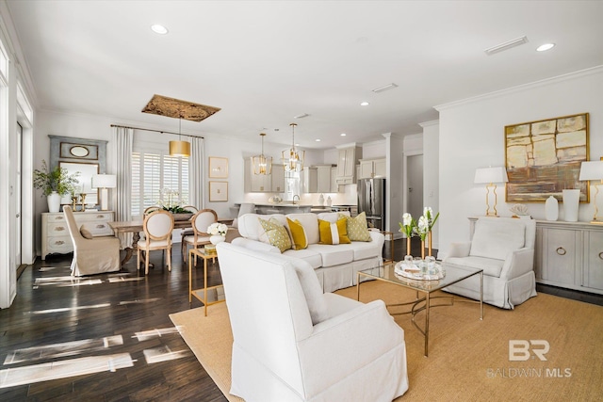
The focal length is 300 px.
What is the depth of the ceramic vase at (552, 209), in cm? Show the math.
Opposite edges: (551, 195), (551, 221)
Actual span ≈ 34.6 cm
Span in pixels = 221 − 195 = 26 px
Depth = focal length × actual span / span in pixels = 300 × 34.6 / 26 = 399.2 cm
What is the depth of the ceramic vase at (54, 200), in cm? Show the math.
Opposite edges: (54, 191), (54, 212)
Actual span ≈ 39.4 cm
Span in pixels = 212 − 191 = 21 px
Depth = focal length × actual span / span in pixels = 300 × 39.4 / 21 = 562.9 cm
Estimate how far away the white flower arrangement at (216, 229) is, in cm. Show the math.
Opposite edges: (207, 228), (228, 229)
Actual span ≈ 22.9 cm
Span in pixels = √((228 − 207)² + (229 − 228)²) = 21 px
Depth = focal length × actual span / span in pixels = 300 × 22.9 / 21 = 327.1 cm
